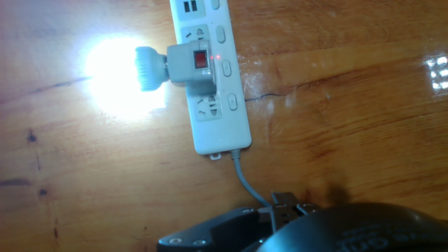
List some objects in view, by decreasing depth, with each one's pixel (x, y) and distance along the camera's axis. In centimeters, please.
1. white power strip: [219, 122], 39.1 cm
2. white plug-in light bulb: [192, 62], 32.7 cm

